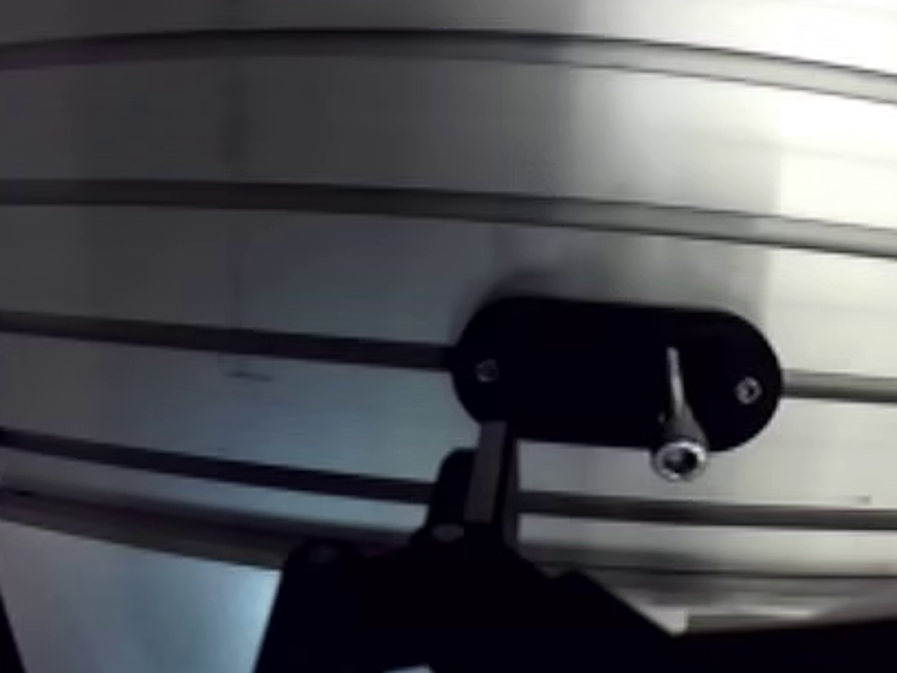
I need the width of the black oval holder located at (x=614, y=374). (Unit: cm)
approx. 4.4cm

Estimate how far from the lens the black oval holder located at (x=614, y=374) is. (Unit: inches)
approx. 10.2in

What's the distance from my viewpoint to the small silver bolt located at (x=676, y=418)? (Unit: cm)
approx. 23.1cm

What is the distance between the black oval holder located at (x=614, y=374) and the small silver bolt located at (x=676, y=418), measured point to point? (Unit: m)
approx. 0.034m

